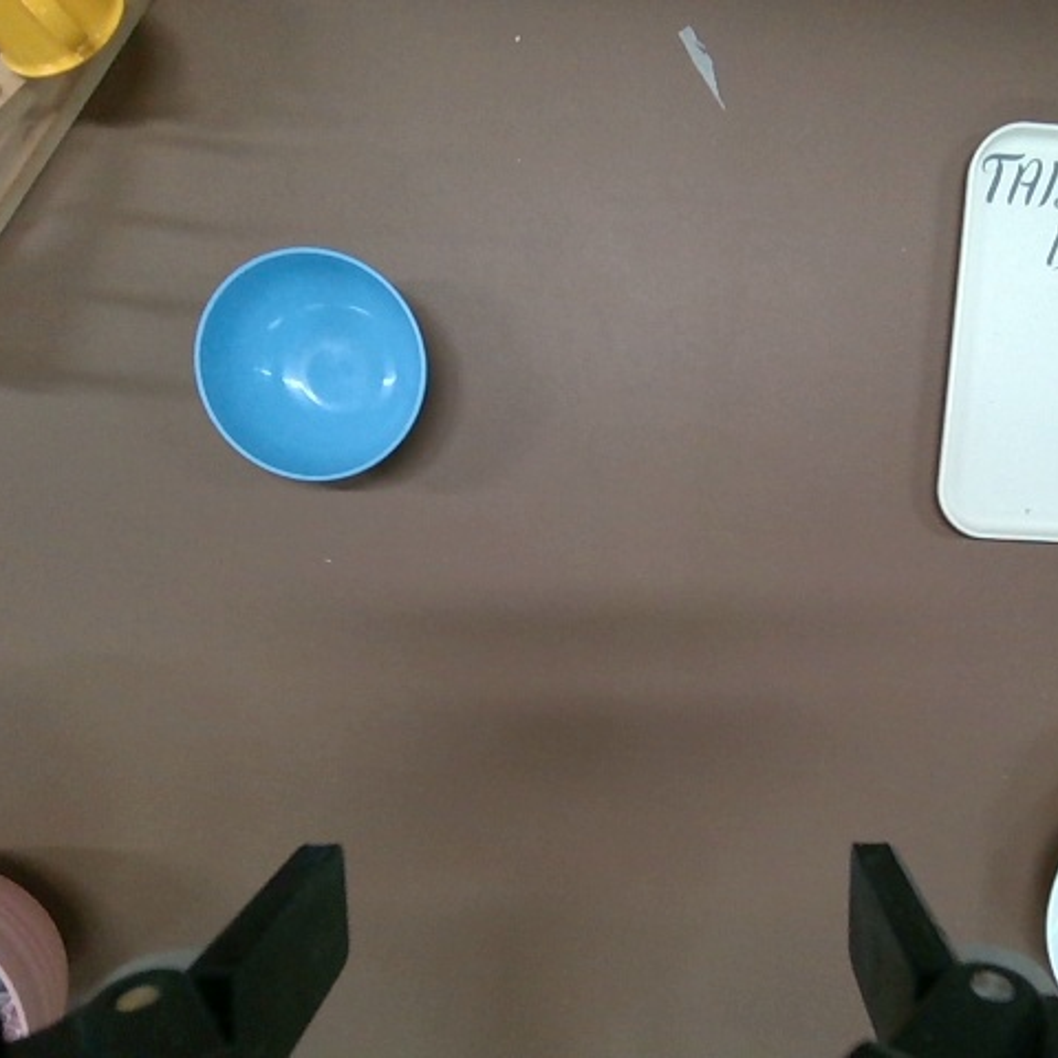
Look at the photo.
1. the blue bowl located at [311, 358] how wide
Give it in inches.
5.3
2. Could you estimate how far the blue bowl located at [311, 358] is from the camera? Give it in inches.
21.0
